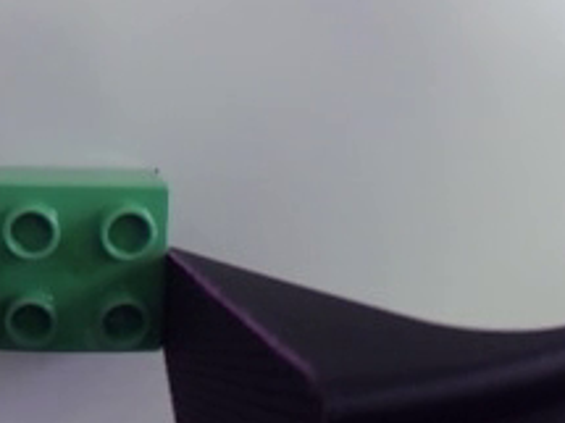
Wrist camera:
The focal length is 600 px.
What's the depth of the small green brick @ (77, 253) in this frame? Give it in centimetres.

around 9.6 cm

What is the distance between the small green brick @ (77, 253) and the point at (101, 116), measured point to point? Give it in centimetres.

around 3.0 cm

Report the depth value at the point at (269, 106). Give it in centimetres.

around 12.5 cm

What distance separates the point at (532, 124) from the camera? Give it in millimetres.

around 156 mm

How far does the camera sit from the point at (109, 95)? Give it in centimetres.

around 11.1 cm

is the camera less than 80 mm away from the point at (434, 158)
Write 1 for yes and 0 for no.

0

